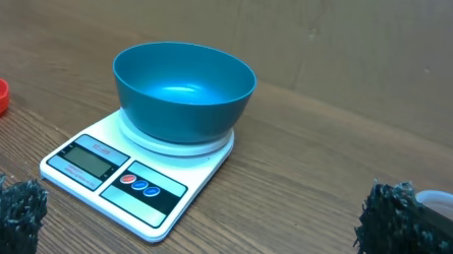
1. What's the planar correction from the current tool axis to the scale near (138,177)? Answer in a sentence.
To line the gripper up with the scale near (138,177) in its own frame, it should move 0.070 m left and 0.156 m down.
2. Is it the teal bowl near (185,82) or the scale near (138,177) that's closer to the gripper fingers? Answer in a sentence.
Comparing distances from the fingertips to the teal bowl near (185,82) and to the scale near (138,177), the shorter one belongs to the scale.
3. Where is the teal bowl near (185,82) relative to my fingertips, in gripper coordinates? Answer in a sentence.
Measured from the fingertips in the tool frame, the teal bowl near (185,82) lies 0.033 m left, 0.127 m down and 0.353 m forward.
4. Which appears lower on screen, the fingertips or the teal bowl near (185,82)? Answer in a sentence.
In the picture, the fingertips appear lower than the teal bowl near (185,82).
